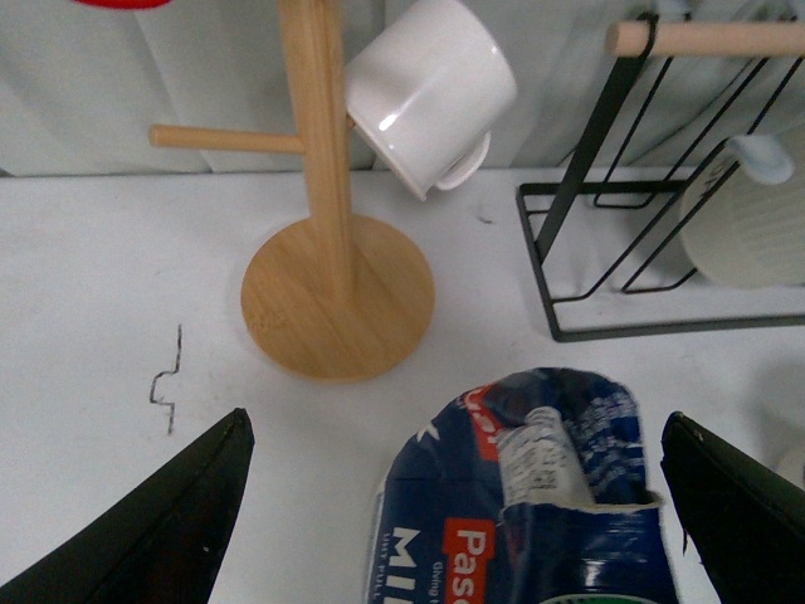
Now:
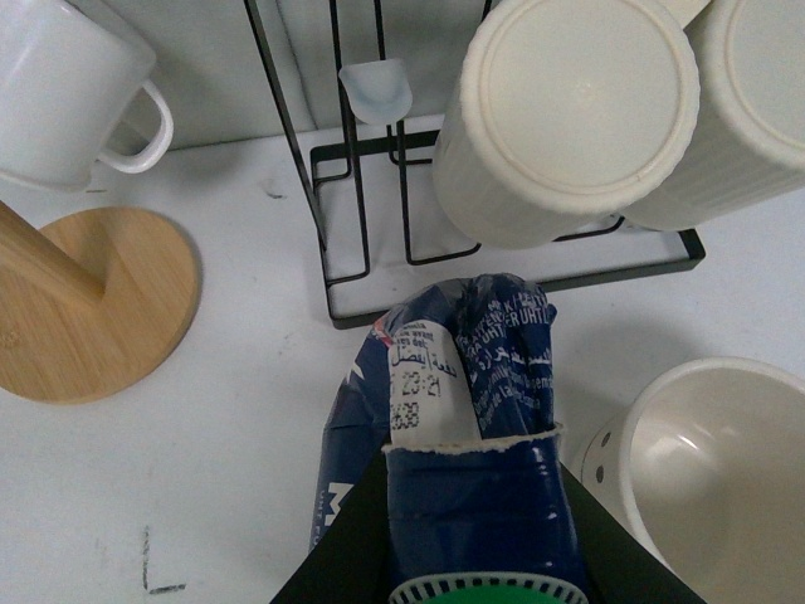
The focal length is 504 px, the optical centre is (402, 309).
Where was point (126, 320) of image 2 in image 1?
[379, 314]
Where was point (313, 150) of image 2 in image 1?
[523, 185]
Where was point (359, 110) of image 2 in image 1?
[750, 171]
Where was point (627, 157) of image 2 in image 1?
out of view
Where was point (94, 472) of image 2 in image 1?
[358, 446]
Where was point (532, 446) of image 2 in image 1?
on the gripper
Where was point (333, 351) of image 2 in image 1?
[555, 360]
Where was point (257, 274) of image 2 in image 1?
[480, 287]
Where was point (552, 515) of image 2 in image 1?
on the gripper
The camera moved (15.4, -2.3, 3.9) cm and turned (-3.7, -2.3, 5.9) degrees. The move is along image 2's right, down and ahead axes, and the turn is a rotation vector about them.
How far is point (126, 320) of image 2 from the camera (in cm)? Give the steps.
Match in image 1: (379, 314)
Lens distortion: small
With the camera's turn undone = (379, 314) rotated by (3.7, 2.3, -5.9) degrees = (398, 283)
Parallax in x = 398 - 126 = 272 px
Pixels from centre = 398 - 402 = -4 px
Depth = (focal length * move right - pixels from centre * move ahead) / parallax = (504 * 15.4 - (-4) * 3.9) / 272 = (7761.6 - (-15.6)) / 272 = 7777.2 / 272 = 28.6 cm
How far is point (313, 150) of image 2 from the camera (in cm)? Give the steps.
Match in image 1: (523, 185)
Lens distortion: small
With the camera's turn undone = (523, 185) rotated by (3.7, 2.3, -5.9) degrees = (532, 135)
Parallax in x = 532 - 313 = 219 px
Pixels from centre = 532 - 402 = 130 px
Depth = (focal length * move right - pixels from centre * move ahead) / parallax = (504 * 15.4 - 130 * 3.9) / 219 = (7761.6 - 507) / 219 = 7254.6 / 219 = 33.1 cm
